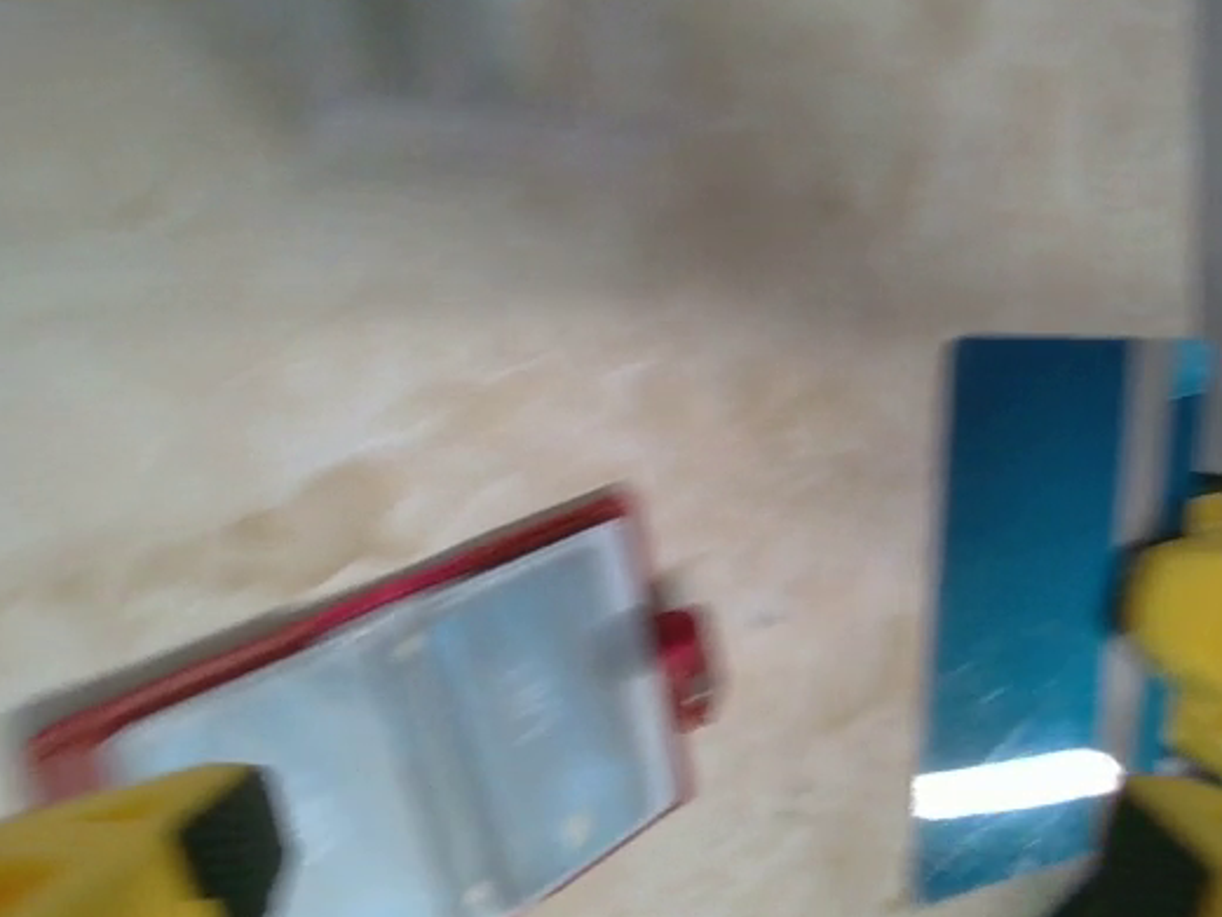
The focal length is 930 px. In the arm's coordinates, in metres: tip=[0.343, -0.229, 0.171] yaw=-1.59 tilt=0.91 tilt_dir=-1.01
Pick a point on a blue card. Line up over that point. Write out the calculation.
Blue card: pixel (1037, 615)
Going straight down, the gripper lands at: (176, 636)
Gap right in the picture ≈ 0.071 m
Gap up in the picture ≈ 0.013 m
Picture right, in the arm's axes = (cos(yaw), sin(yaw)) = (cos(-1.59), sin(-1.59)) = (-0.019, -1.000)
Picture up, in the arm's axes = (-sin(yaw), cos(yaw)) = (1.000, -0.019)
Move = gap right × picture right + gap up × picture up = 0.071 × (-0.019, -1.000) + 0.013 × (1.000, -0.019) = (0.012, -0.071) m
New position = tip + move = (0.343, -0.229) + (0.012, -0.071) = (0.355, -0.300) m
Length of the move = √(0.012² + (-0.071)²) = 0.072 m
Lined up before the move (within 0.02 m)? 0.072 ≥ 0.02, so no
